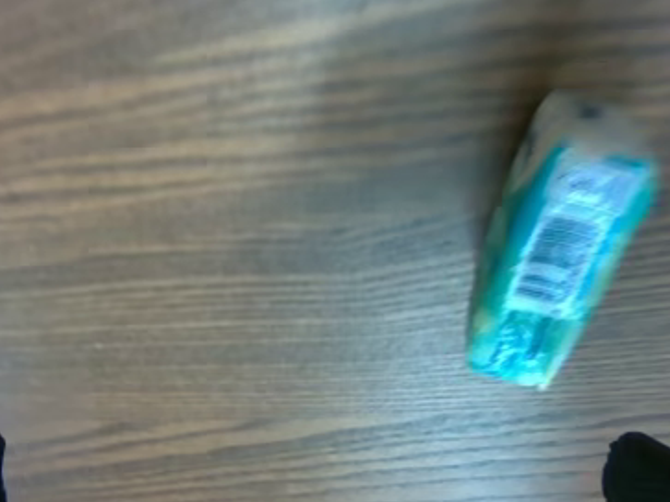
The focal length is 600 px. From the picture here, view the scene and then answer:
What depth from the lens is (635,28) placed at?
171mm

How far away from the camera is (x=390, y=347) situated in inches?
9.47

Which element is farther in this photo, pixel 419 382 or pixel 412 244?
pixel 419 382

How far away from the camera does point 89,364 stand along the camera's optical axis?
0.283 m

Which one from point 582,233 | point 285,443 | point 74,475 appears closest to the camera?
point 582,233

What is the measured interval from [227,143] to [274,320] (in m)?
0.076

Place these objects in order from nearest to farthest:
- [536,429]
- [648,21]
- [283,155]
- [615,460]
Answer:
1. [615,460]
2. [648,21]
3. [283,155]
4. [536,429]

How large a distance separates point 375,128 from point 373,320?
7.7 centimetres

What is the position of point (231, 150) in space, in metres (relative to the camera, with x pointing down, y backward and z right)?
(-0.037, -0.216, -0.037)

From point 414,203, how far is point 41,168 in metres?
0.150

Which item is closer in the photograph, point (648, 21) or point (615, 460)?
point (615, 460)

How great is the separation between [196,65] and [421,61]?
77 millimetres

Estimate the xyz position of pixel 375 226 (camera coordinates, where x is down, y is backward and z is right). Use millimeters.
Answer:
(-9, -218, 15)

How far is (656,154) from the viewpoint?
0.186m

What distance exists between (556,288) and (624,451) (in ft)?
0.231

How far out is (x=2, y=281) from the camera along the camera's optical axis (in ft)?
0.886

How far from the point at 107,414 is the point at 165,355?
0.187 feet

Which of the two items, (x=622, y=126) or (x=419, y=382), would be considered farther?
(x=419, y=382)

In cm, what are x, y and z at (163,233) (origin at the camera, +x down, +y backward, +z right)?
(-0.7, -23.9, -6.9)

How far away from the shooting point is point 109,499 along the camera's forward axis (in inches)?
12.91

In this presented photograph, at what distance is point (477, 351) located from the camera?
0.567 feet

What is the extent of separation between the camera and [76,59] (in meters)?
0.212

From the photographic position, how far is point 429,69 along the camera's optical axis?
18.8 cm
